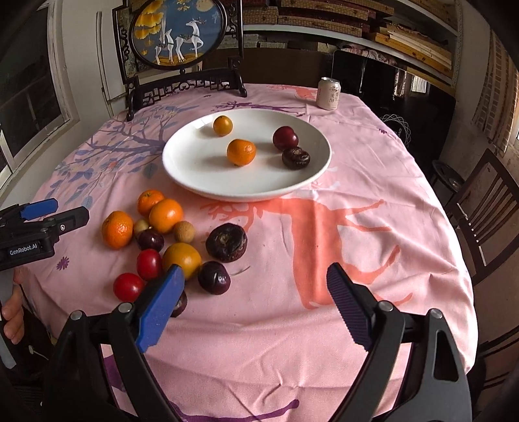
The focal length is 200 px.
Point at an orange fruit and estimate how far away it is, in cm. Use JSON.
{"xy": [117, 226], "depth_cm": 18.0}
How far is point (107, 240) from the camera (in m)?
0.176
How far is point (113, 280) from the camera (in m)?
0.165
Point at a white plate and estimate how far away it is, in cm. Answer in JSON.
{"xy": [195, 160], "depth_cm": 29.3}
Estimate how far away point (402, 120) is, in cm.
93.2
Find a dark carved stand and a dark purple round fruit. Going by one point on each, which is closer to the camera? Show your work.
Dark carved stand: pixel (222, 78), depth: about 54.7 cm
Dark purple round fruit: pixel (226, 243), depth: about 18.3 cm
Compare the depths: 18.3 < 54.7
Closer to the camera: dark purple round fruit
